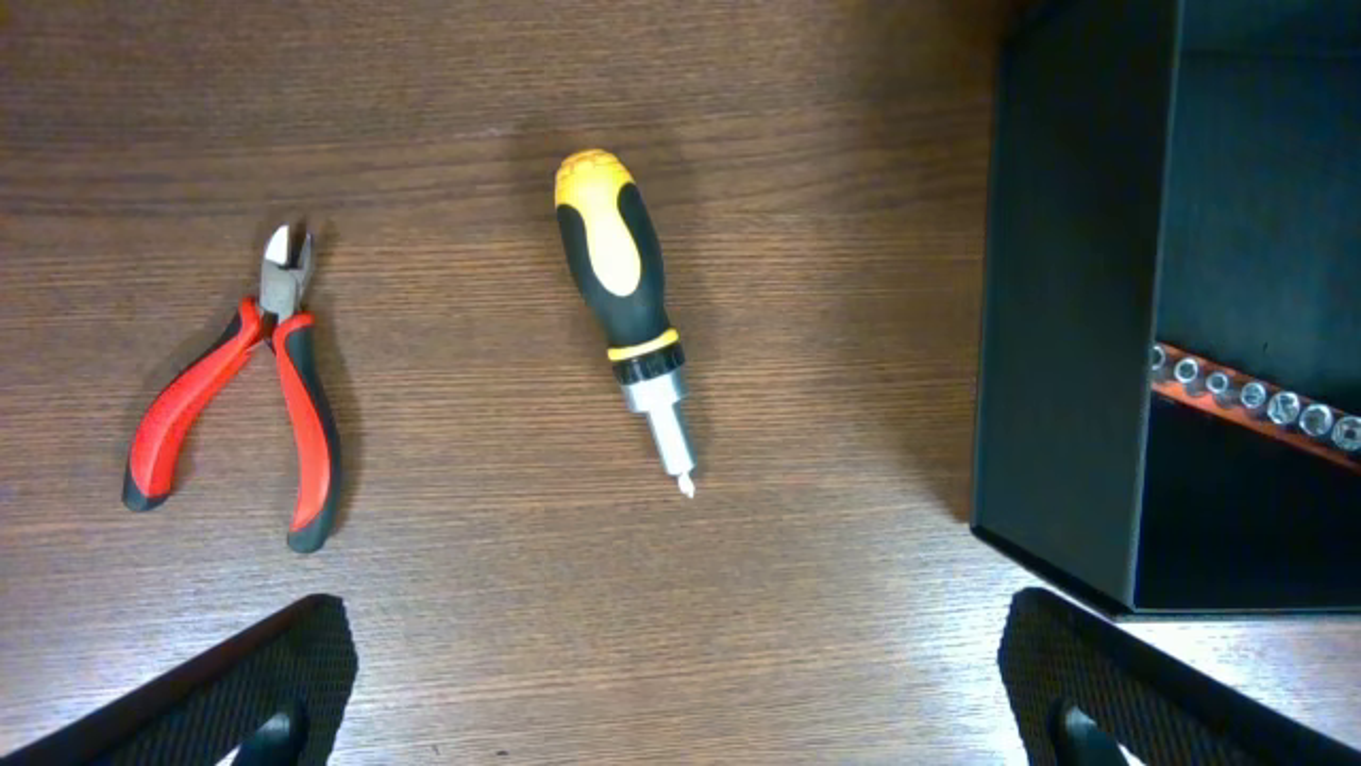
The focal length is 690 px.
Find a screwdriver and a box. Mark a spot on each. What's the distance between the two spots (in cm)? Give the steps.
Screwdriver: at (611, 245), depth ≈ 21.4 cm
Box: at (1174, 533), depth ≈ 25.2 cm
Offset across the image ≈ 22.6 cm
Depth offset = 25.2 - 21.4 = 3.8 cm
Straight-line distance = √(offset across the image² + depth offset²) = √(22.6² + 3.8²) = 22.9 cm
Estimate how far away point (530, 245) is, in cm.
24.3
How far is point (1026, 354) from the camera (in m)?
0.223
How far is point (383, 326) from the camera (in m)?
0.243
